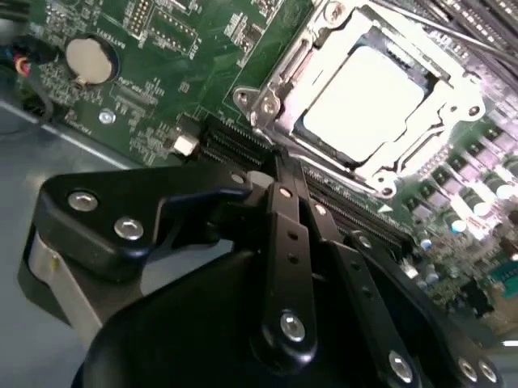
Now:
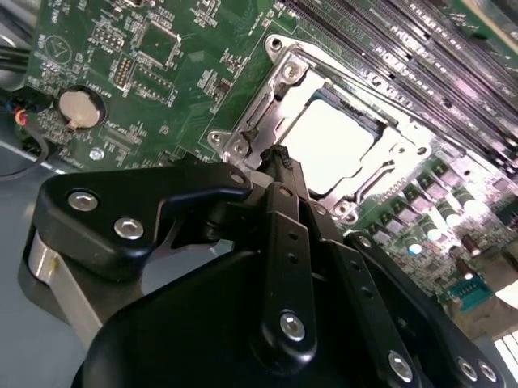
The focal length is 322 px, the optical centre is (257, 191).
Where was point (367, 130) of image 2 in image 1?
[417, 84]
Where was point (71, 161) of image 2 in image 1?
[78, 126]
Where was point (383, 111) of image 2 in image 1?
[434, 63]
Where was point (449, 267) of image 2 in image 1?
[492, 249]
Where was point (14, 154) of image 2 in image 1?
[15, 116]
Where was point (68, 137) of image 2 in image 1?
[75, 96]
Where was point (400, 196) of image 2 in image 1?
[444, 164]
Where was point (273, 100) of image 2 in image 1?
[312, 48]
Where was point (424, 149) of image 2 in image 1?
[477, 108]
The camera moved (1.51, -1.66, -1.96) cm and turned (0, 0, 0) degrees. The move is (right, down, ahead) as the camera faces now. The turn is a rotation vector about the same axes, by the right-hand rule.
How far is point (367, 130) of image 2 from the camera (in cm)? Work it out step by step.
Match in image 1: (417, 84)
Lens distortion: small
Without the rotation = (417, 84) rotated by (0, 0, 0) degrees = (417, 84)
Disparity in x = 417 - 367 = 50 px
Pixels from centre = 417 - 257 = 160 px
Depth = (focal length * move right - pixels from centre * move ahead) / disparity = (322 * 1.51 - 160 * (-1.96)) / 50 = (486.22 - (-313.6)) / 50 = 799.82 / 50 = 16.0 cm
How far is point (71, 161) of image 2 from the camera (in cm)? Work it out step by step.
Match in image 1: (78, 126)
Lens distortion: small
Without the rotation = (78, 126) rotated by (0, 0, 0) degrees = (78, 126)
Disparity in y = 126 - 161 = -35 px
Pixels from centre = 126 - 191 = -65 px
Depth = (focal length * move down - pixels from centre * move ahead) / disparity = (322 * (-1.66) - (-65) * (-1.96)) / (-35) = (-534.52 - 127.4) / (-35) = -661.92 / (-35) = 18.9 cm
